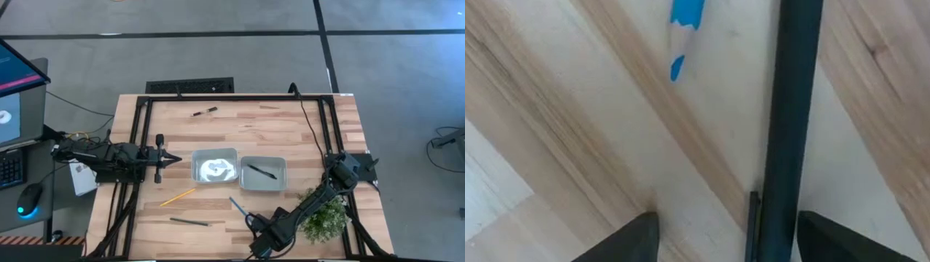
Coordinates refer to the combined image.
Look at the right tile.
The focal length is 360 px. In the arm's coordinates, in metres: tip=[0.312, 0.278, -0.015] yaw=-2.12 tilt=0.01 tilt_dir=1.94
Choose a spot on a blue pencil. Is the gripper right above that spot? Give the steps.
Blue pencil: pixel (691, 7)
Spot straight below the gripper: (728, 223)
Offset right in the image ≈ -0.012 m
Offset up in the image ≈ 0.061 m
Image right, in the arm's axes = (cos(yaw), sin(yaw)) = (cos(-2.12), sin(-2.12)) = (-0.522, -0.853)
Image up, in the arm's axes = (-sin(yaw), cos(yaw)) = (0.853, -0.522)
Move = offset right × image right + offset up × image up = -0.012 × (-0.522, -0.853) + 0.061 × (0.853, -0.522) = (0.058, -0.022) m
New position = tip + move = (0.312, 0.278) + (0.058, -0.022) = (0.370, 0.256) m
Length of the move = √(0.058² + (-0.022)²) = 0.062 m
Lined up (within 0.02 m)? 0.062 ≥ 0.02, so no
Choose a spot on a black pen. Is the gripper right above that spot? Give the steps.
Black pen: pixel (787, 128)
Spot straight below the gripper: (728, 223)
Offset right in the image ≈ 0.013 m
Offset up in the image ≈ 0.033 m
Image right, in the arm's axes = (cos(yaw), sin(yaw)) = (cos(-2.12), sin(-2.12)) = (-0.522, -0.853)
Image up, in the arm's axes = (-sin(yaw), cos(yaw)) = (0.853, -0.522)
Move = offset right × image right + offset up × image up = 0.013 × (-0.522, -0.853) + 0.033 × (0.853, -0.522) = (0.021, -0.028) m
New position = tip + move = (0.312, 0.278) + (0.021, -0.028) = (0.333, 0.250) m
Length of the move = √(0.021² + (-0.028)²) = 0.035 m
Lined up (within 0.02 m)? 0.035 ≥ 0.02, so no
